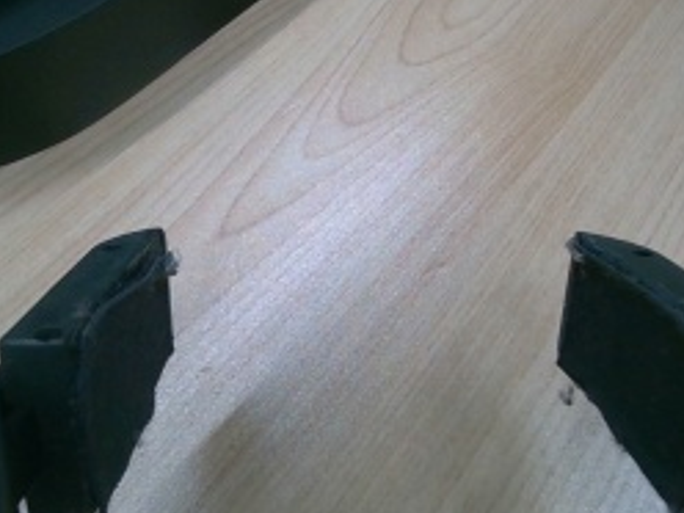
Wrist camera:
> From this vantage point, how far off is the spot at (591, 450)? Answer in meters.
~0.115m
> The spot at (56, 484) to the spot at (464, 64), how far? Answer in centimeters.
~14.8cm
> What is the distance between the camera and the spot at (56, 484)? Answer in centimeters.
~7.0cm
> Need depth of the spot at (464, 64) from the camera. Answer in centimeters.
~17.2cm
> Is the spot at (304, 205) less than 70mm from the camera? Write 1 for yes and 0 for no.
0
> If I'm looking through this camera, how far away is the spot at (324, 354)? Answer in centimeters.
~12.5cm
